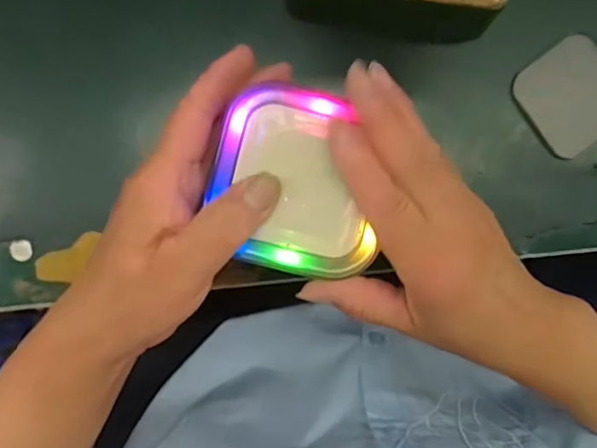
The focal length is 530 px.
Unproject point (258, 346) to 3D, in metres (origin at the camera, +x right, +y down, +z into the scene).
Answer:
(-0.029, 0.093, 0.410)

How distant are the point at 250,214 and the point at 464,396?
0.688 ft

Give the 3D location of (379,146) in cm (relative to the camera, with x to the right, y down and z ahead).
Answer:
(3.7, -3.6, 24.2)

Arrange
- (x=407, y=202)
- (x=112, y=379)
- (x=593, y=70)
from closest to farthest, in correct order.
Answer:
1. (x=407, y=202)
2. (x=112, y=379)
3. (x=593, y=70)

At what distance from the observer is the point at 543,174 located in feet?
1.069

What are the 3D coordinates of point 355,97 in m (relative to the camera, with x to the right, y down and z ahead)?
(0.026, -0.057, 0.241)

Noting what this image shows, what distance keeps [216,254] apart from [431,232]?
0.099 meters

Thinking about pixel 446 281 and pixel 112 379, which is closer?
pixel 446 281

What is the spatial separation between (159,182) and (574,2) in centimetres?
27.4

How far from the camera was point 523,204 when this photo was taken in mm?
328

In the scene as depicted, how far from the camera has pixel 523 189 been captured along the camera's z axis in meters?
0.328

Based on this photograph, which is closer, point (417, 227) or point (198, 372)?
point (417, 227)

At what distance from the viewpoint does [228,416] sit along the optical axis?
0.331 m

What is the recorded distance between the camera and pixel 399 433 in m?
0.286

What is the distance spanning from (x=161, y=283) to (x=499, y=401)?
247 mm

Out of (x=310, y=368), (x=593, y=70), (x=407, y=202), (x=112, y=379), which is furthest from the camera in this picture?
(x=310, y=368)

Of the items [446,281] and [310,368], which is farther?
[310,368]

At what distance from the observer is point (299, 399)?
1.114ft

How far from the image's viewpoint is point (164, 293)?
0.246 meters

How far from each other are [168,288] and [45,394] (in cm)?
8.8

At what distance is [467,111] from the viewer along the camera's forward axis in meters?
0.328

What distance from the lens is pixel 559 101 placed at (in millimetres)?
323

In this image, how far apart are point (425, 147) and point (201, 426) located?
8.03 inches
